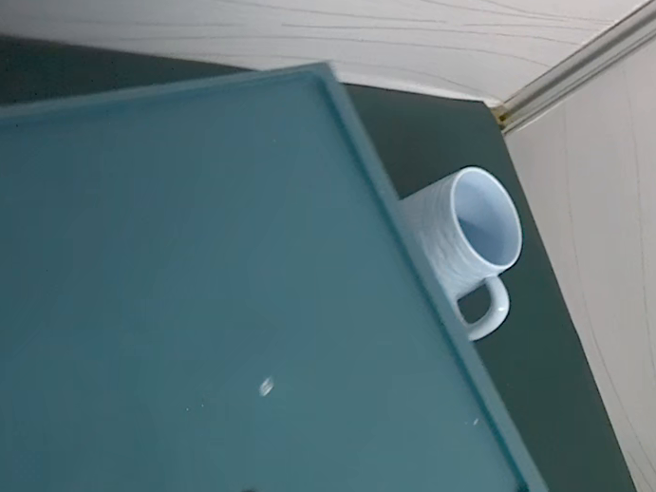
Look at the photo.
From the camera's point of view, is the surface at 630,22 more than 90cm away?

No

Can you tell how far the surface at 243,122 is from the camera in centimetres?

24.9

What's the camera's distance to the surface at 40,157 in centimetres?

20.5

